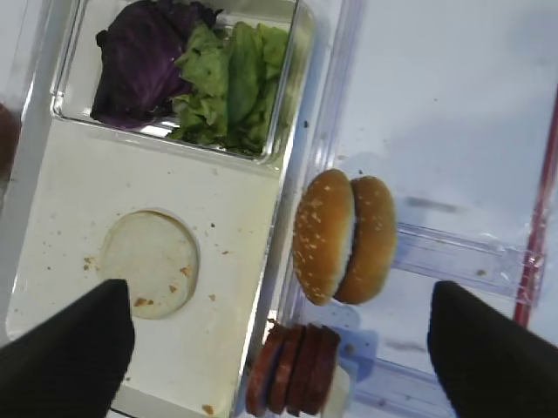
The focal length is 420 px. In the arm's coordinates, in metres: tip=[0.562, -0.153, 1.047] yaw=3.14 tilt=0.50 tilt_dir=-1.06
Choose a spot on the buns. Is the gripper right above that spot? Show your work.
Buns: pixel (342, 237)
Going straight down, the gripper lands at: (339, 263)
Error right in the picture ≈ 0.002 m
Error up in the picture ≈ 0.015 m
Picture right, in the arm's axes = (cos(yaw), sin(yaw)) = (cos(3.14), sin(3.14)) = (-1.000, 0.002)
Picture up, in the arm's axes = (-sin(yaw), cos(yaw)) = (-0.002, -1.000)
Move = error right × picture right + error up × picture up = 0.002 × (-1.000, 0.002) + 0.015 × (-0.002, -1.000) = (-0.002, -0.015) m
New position = tip + move = (0.562, -0.153) + (-0.002, -0.015) = (0.560, -0.168) m
Length of the move = √((-0.002)² + (-0.015)²) = 0.015 m
Lined up (within 0.02 m)? 0.015 < 0.02, so yes
